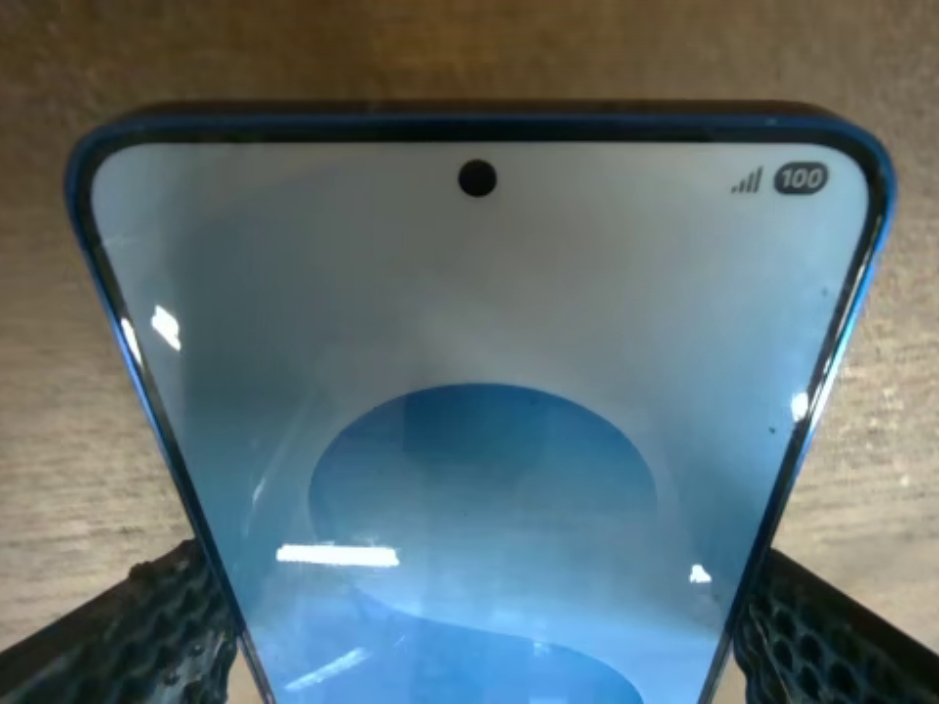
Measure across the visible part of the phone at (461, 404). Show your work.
Actual span ~ 7.8 cm
Edge pixels: (145, 407), (824, 402)
Span in the image = sqrt((824 - 145)**2 + (407 - 402)**2) = 679 px
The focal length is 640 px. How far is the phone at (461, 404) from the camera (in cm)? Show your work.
Distance = focal length * actual span / span in the image = 640 * 7.8 / 679 = 7.4 cm
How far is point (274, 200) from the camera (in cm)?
6.1
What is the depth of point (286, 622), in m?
0.090
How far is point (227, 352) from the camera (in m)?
0.069
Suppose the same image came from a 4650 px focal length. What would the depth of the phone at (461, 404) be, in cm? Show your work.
Distance = focal length * actual span / span in the image = 4650 * 7.8 / 679 = 53.4 cm
